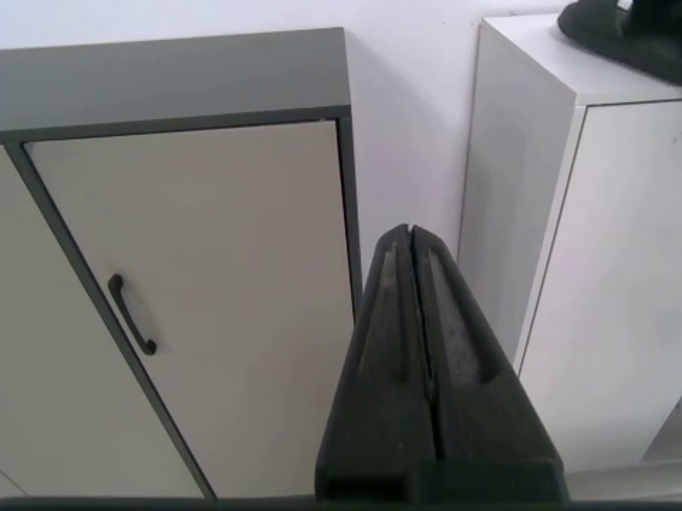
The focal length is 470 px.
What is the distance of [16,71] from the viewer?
1.852 ft

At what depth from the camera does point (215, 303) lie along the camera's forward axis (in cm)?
52.7

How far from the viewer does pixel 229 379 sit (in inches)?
24.21

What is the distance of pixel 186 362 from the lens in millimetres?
594

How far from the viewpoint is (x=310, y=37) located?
0.592 meters

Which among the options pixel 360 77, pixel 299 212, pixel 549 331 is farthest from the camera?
pixel 360 77

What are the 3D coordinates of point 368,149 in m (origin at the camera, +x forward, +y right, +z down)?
(0.754, 0.043, -0.167)

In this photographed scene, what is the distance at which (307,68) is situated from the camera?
48.6cm

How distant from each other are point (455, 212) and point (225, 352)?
1.518ft

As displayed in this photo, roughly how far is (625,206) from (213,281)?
426 mm

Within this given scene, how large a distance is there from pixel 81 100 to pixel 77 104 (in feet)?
0.041

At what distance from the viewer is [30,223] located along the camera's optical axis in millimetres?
466

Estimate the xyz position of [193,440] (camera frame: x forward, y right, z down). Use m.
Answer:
(0.709, -0.216, 0.273)

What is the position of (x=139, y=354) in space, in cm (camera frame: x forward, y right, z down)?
(58.4, -24.1, 11.9)

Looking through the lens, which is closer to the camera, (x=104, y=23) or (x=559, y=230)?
(x=559, y=230)

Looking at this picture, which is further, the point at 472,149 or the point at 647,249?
the point at 472,149

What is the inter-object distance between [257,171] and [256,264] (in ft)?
0.352

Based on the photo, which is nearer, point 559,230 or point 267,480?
point 559,230

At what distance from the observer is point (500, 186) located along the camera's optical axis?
0.605 metres

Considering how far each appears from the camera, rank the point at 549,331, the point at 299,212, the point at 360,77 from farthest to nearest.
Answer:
the point at 360,77 > the point at 549,331 > the point at 299,212

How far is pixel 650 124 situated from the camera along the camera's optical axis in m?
0.397

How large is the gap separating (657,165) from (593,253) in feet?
0.359

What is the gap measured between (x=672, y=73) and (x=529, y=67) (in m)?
0.137
